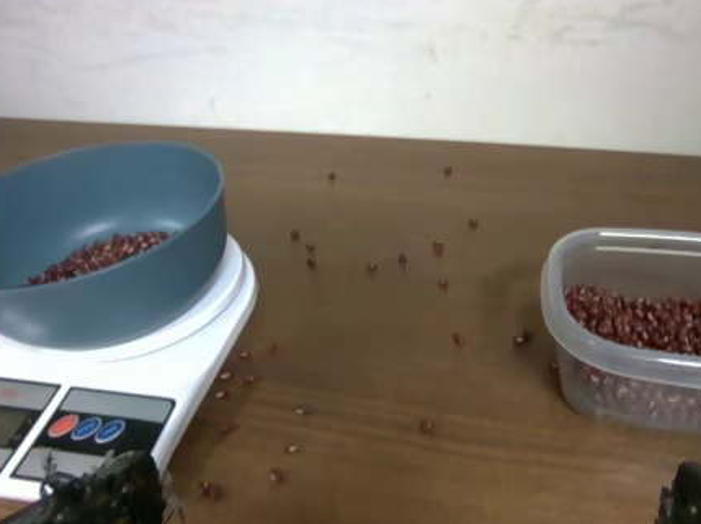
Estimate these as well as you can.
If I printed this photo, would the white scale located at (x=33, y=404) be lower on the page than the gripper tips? No.
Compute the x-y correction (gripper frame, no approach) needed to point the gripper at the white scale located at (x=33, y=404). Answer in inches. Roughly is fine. Left by 9 inches; down by 5 inches.
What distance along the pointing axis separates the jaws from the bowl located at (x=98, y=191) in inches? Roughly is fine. About 12 inches.
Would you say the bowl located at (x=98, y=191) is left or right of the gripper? Left.
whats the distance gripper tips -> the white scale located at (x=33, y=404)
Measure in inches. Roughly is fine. About 12 inches.
